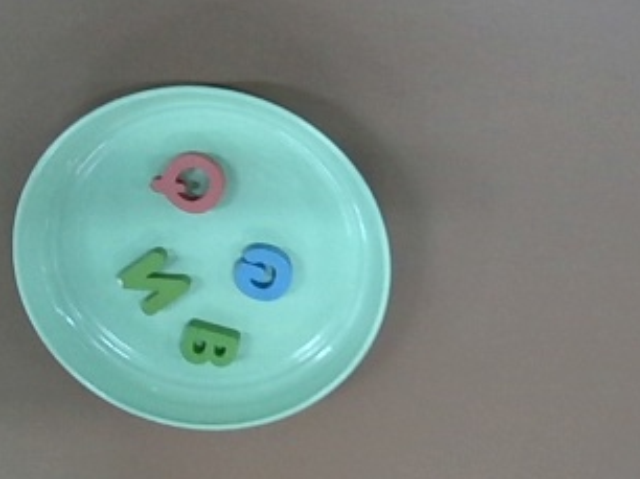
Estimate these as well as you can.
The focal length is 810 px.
Input: Would a gripper starting at the left edge of the image have more or less risk of hitting the pinkish red letter @ x=191, y=180 than one at the right edge?
Output: More
Input: Would the blue letter @ x=262, y=272 have a bigger row number than the pinkish red letter @ x=191, y=180 in an image array where row 0 is the top?
Output: Yes
